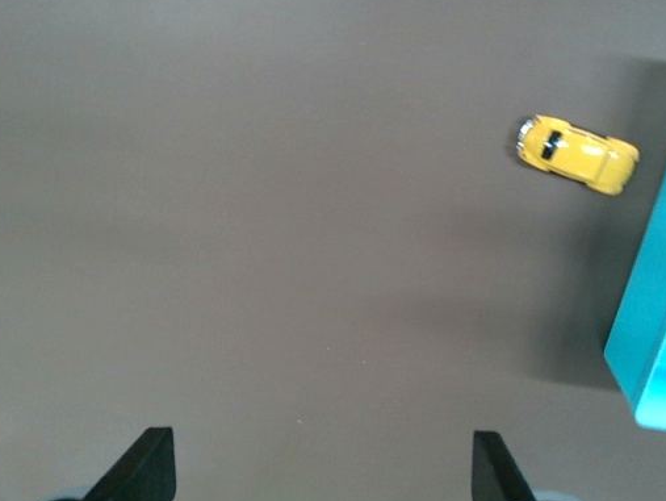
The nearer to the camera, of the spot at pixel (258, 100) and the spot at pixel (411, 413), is the spot at pixel (258, 100).
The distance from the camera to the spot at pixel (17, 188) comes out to 53.2 centimetres.
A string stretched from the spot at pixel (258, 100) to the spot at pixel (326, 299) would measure 20.9 centimetres.
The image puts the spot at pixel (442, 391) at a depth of 55.9 centimetres.
